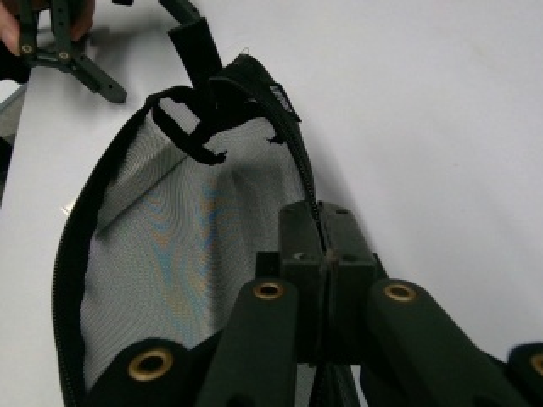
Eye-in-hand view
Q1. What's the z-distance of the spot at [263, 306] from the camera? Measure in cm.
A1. approximately 6.8 cm

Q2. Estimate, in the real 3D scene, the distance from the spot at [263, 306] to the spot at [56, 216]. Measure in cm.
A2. approximately 23.4 cm

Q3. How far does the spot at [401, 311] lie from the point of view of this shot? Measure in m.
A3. approximately 0.066 m

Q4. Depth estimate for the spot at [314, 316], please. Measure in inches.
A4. approximately 3.1 in

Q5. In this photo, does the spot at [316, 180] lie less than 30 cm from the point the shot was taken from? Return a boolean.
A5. true

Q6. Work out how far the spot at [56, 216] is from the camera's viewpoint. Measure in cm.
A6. approximately 25.1 cm

